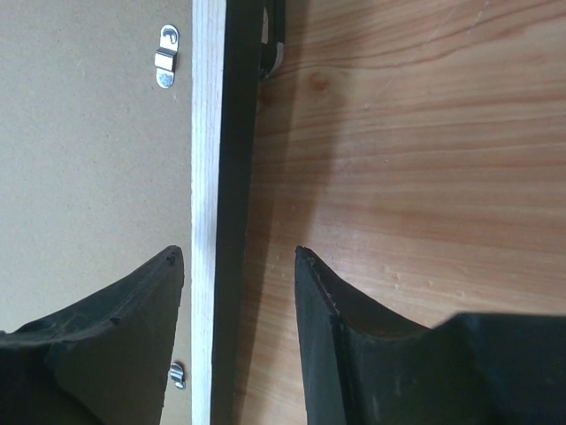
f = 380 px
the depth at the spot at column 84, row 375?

6.2 centimeters

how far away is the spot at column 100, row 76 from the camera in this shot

16.4 centimeters

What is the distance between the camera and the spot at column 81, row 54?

16.2 centimeters

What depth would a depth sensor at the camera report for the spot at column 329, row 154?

17.6 centimeters

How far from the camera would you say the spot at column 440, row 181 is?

15.4 centimeters

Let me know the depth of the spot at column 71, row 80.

17.0 centimeters

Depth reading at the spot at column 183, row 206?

17.6 centimeters

